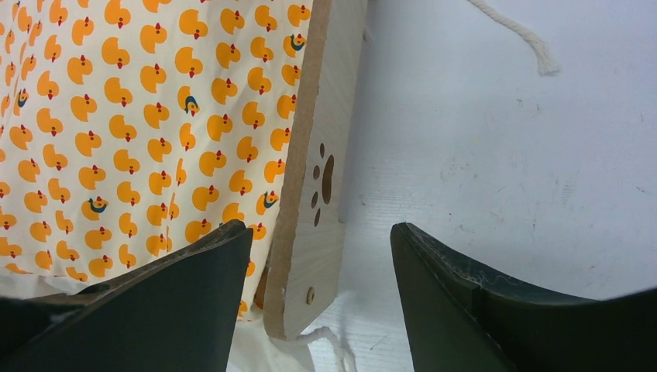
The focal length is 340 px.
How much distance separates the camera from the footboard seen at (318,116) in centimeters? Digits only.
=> 20
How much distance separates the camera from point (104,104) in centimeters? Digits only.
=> 20
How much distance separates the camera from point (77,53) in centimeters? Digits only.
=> 19
